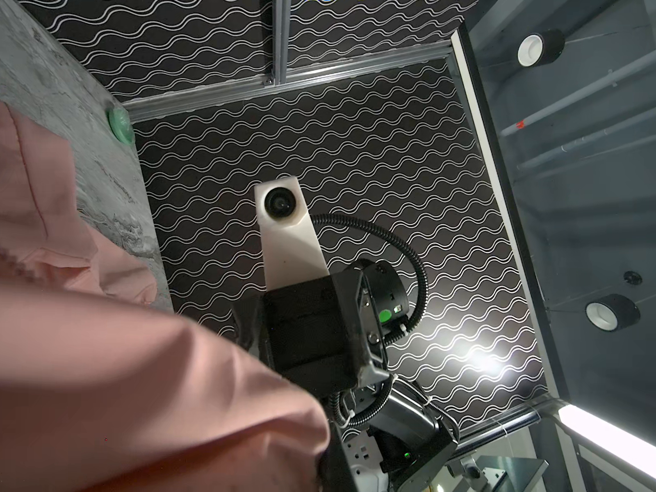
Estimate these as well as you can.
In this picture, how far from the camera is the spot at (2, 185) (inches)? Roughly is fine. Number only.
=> 8
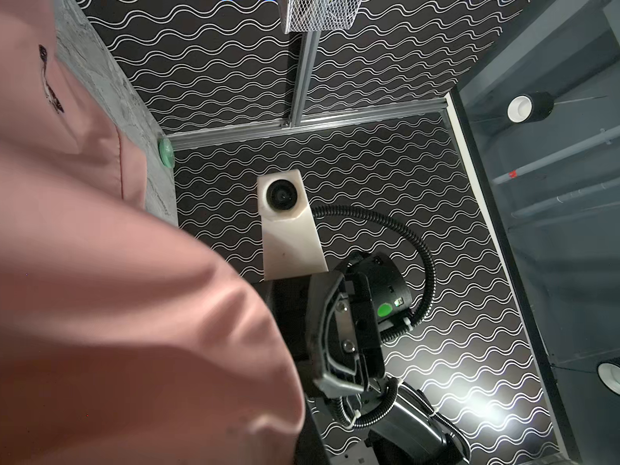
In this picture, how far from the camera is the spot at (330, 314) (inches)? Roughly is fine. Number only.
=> 5
